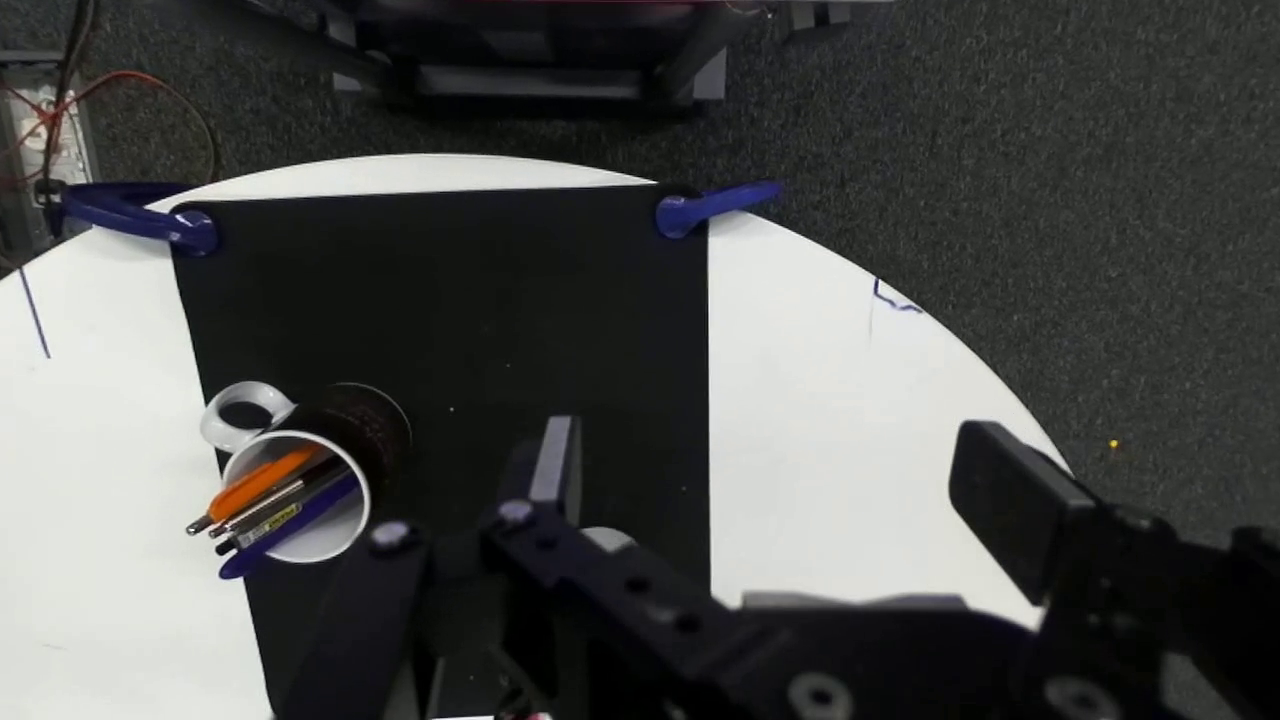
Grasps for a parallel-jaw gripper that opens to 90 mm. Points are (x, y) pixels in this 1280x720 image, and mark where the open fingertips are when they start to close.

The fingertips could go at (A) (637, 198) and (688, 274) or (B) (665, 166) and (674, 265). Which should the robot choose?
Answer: B

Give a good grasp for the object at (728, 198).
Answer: [[710, 176], [718, 233]]

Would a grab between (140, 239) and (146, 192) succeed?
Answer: Yes

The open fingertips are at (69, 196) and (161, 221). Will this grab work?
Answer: No

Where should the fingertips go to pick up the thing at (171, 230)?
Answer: [[139, 187], [139, 244]]

